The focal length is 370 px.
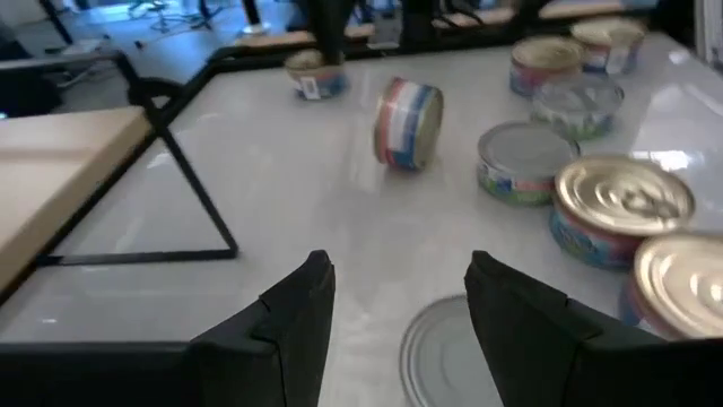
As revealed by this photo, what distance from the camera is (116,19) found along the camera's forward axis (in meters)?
4.063

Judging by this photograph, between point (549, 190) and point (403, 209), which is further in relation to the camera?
point (403, 209)

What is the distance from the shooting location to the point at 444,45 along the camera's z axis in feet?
1.920

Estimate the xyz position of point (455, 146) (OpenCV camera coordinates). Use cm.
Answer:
(10.1, -6.7, 40.6)

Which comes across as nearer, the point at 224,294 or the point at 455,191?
the point at 224,294

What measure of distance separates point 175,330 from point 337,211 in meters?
0.168

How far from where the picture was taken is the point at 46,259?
0.362 metres

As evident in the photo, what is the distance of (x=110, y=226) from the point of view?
0.387 metres

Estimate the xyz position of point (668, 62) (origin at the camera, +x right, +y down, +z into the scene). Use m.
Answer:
(0.398, -0.190, 0.475)

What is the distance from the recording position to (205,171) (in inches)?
17.27

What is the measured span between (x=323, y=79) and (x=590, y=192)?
0.373 m

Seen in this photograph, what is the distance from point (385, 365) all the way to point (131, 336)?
0.659 ft

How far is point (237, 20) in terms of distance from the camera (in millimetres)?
3741

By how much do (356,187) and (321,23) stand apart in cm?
16.1

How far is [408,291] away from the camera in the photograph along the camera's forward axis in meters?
0.281

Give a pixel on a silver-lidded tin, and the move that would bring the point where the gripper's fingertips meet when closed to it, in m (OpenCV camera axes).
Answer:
(445, 356), offset (0.043, 0.079, 0.130)

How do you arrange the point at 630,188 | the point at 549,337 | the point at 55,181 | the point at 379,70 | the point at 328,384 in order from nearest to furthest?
the point at 549,337
the point at 55,181
the point at 328,384
the point at 630,188
the point at 379,70

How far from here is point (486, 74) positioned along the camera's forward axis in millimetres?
519
